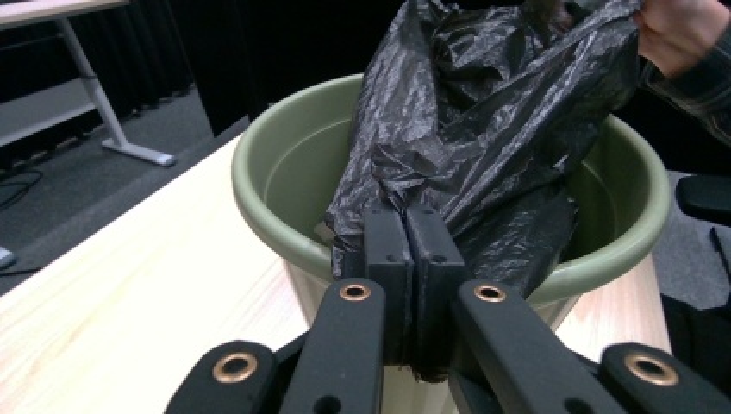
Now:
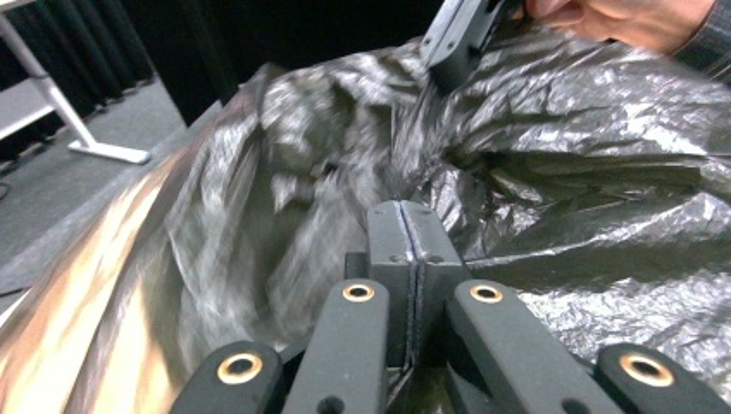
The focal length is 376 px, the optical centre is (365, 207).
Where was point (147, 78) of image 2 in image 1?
[182, 90]
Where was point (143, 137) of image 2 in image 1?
[171, 142]
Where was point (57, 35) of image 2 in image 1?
[110, 42]
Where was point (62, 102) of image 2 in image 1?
[104, 102]
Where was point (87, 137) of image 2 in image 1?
[120, 136]
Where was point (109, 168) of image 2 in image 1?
[136, 167]
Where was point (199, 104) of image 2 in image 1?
[228, 116]
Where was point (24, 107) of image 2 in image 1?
[70, 103]
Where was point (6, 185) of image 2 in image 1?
[38, 172]
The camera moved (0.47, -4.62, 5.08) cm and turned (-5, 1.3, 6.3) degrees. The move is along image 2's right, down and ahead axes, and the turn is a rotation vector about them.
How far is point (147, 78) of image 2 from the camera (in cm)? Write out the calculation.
In image 1: (182, 90)
Lens distortion: small
With the camera's turn undone = (182, 90) rotated by (5, -1.3, -6.3) degrees = (152, 74)
Shift in x = 152 - 147 = 5 px, too small to triangulate
Depth ≈ 238.1 cm
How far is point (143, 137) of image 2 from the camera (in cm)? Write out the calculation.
In image 1: (171, 142)
Lens distortion: small
With the camera's turn undone = (171, 142) rotated by (5, -1.3, -6.3) degrees = (149, 130)
Shift in y = 130 - 137 = -7 px, too small to triangulate
Depth ≈ 191.4 cm
